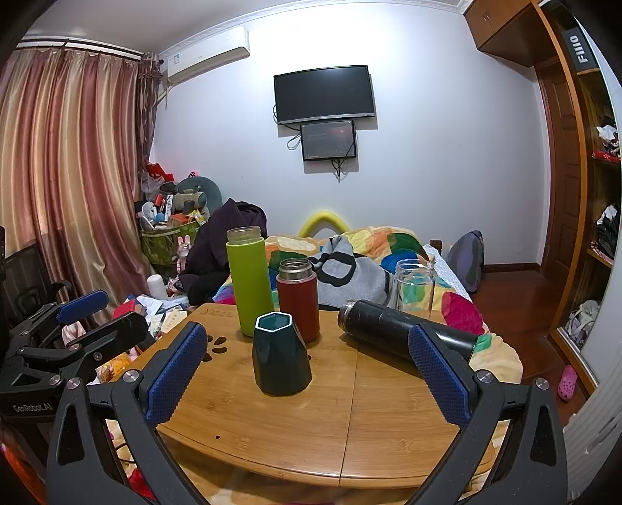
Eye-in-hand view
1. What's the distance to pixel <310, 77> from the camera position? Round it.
1.5m
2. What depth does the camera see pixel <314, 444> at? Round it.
0.2m
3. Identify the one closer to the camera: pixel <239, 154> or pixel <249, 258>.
Pixel <249, 258>
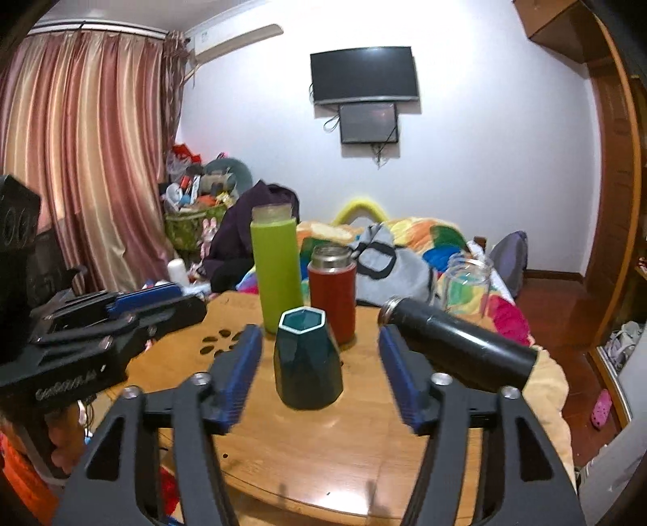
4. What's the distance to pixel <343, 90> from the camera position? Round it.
1.4m
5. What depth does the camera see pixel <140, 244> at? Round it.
1.6m
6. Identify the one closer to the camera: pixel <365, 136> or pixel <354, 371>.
Pixel <354, 371>
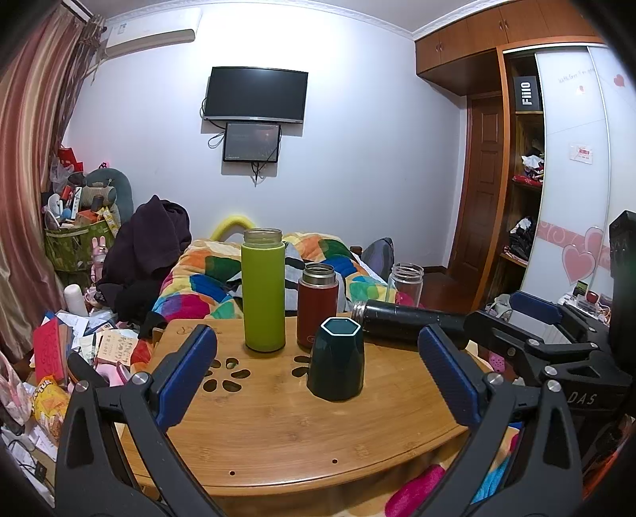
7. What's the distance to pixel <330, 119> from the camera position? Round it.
1.7m
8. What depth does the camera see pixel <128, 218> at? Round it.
1.4m
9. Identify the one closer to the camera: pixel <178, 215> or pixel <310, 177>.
Pixel <178, 215>
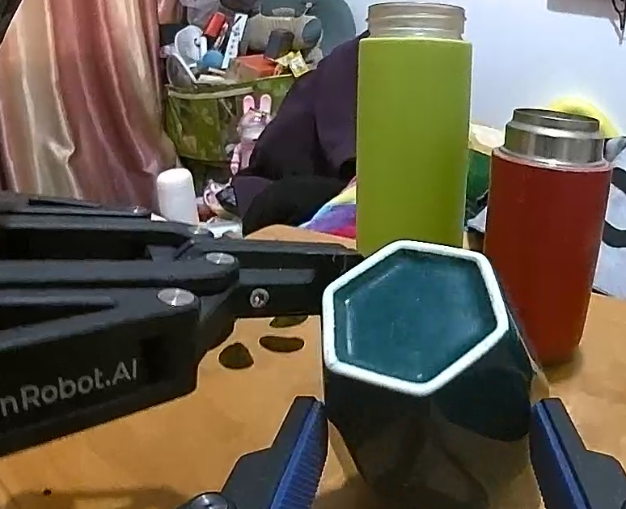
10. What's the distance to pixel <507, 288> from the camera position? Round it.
0.2m
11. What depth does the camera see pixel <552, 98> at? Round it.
1.6m
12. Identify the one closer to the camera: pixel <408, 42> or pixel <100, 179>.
Pixel <408, 42>
